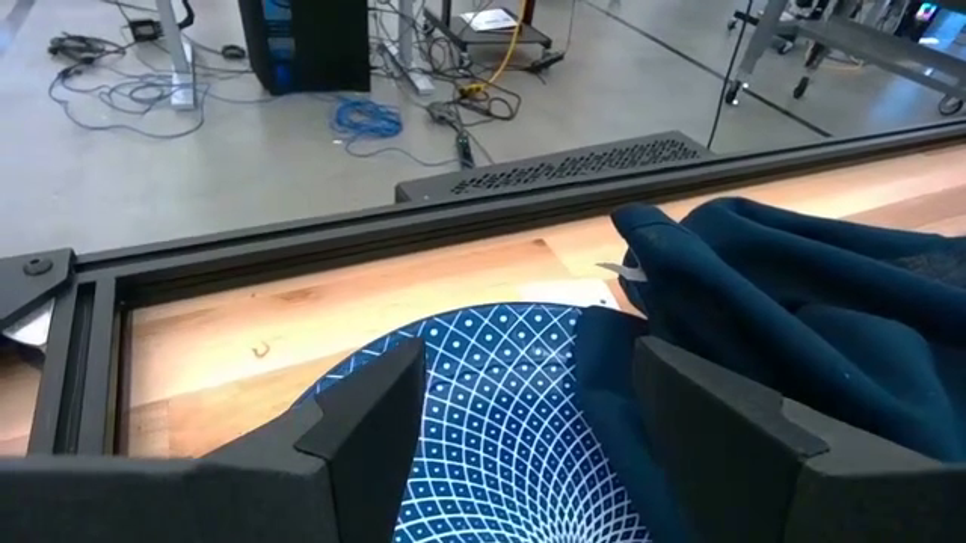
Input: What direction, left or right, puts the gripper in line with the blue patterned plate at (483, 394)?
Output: left
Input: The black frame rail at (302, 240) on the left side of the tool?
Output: Yep
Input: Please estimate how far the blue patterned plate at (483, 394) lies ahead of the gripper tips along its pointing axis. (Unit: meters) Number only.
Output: 0.072
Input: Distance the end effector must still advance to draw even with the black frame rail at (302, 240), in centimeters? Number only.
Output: 14.3
